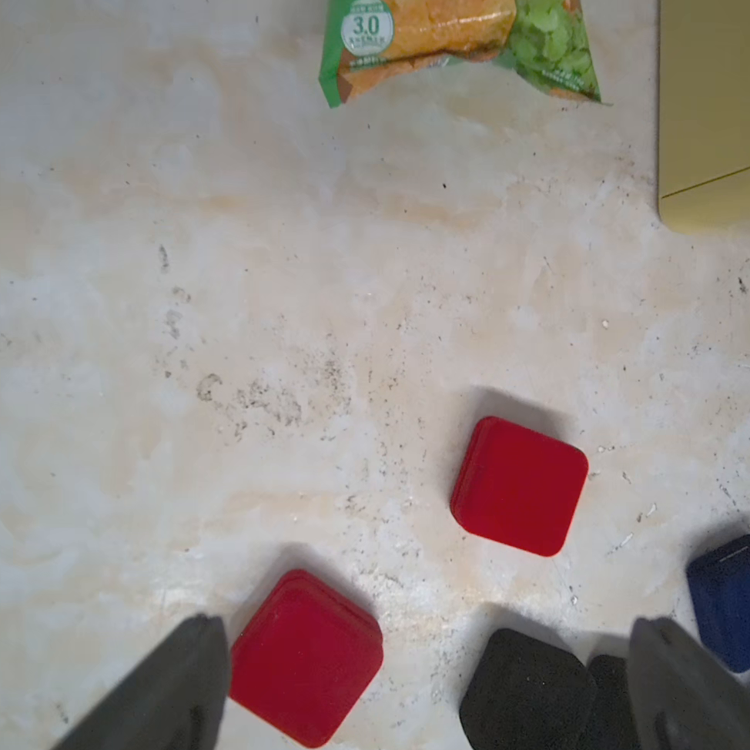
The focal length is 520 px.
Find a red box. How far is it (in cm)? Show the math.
Location: (520, 483)
Edge pixels: (461, 468), (576, 506)
Span in pixels = √((576 - 461)² + (506 - 468)²) = 121 px
Physical span ≈ 6.1 cm
Depth = focal length × physical span / span in pixels = 520 × 6.1 / 121 = 26.2 cm
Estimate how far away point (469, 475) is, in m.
0.25
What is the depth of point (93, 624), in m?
0.23
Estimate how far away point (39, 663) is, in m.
0.22
